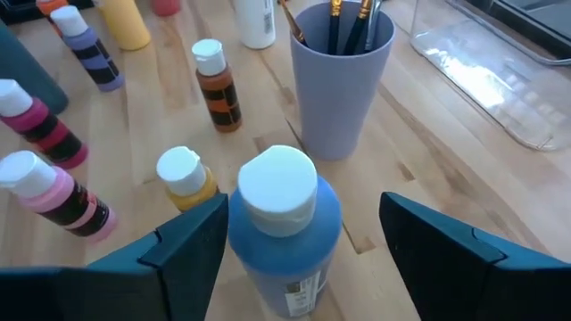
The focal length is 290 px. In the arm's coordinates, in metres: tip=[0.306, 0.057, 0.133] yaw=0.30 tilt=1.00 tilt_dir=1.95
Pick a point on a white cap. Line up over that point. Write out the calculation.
White cap: pixel (284, 234)
Where the gripper would land: (311, 206)
Error right in the image: about -0.009 m
Error up in the image: about -0.013 m
Image right, in the arm's axes = (cos(yaw), sin(yaw)) = (cos(0.30), sin(0.30)) = (0.955, 0.296)
Image up, in the arm's axes = (-sin(yaw), cos(yaw)) = (-0.296, 0.955)
Move = error right * image right + error up * image up = -0.009 * (0.955, 0.296) + (-0.013) * (-0.296, 0.955) = (-0.005, -0.015) m
Target = tip + move = (0.306, 0.057) + (-0.005, -0.015) = (0.301, 0.042) m
Length of the move = sqrt((-0.005)^2 + (-0.015)^2) = 0.016 m
Lined up to begin with (within 0.02 m)? 0.016 < 0.02, so yes
